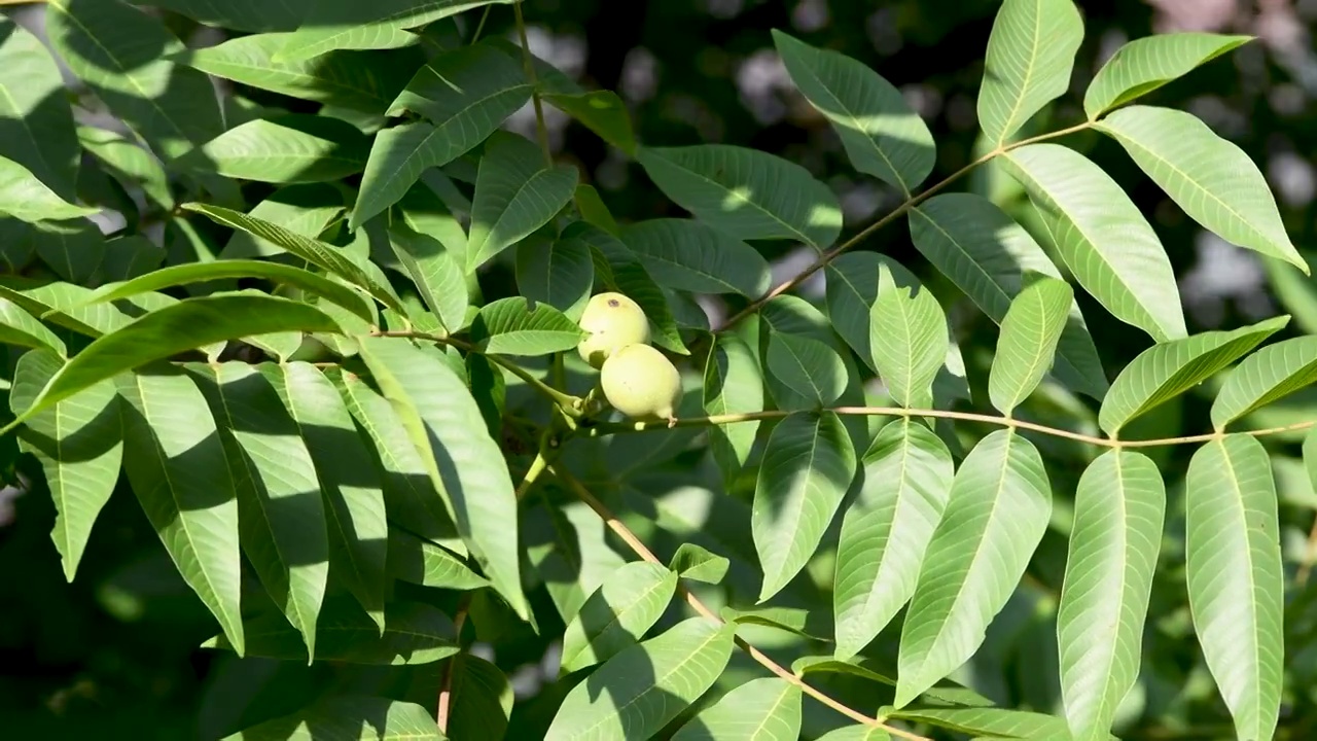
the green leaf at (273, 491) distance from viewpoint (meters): 0.843
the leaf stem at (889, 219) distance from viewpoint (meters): 1.059
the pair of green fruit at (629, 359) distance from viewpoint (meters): 0.922
